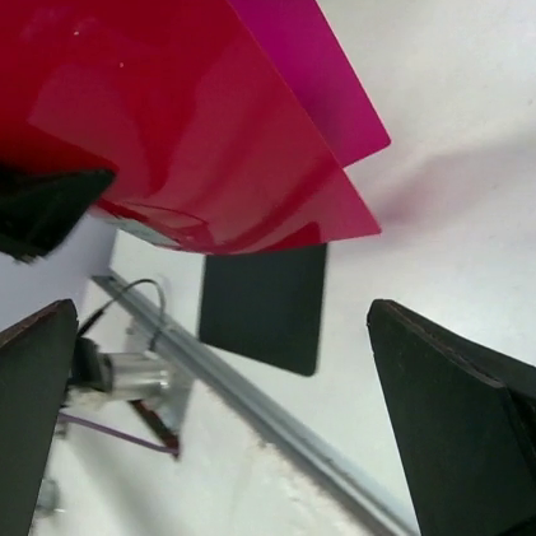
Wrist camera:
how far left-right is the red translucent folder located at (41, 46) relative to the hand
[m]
left 0.091
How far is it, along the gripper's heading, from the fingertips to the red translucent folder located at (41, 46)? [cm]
15.7
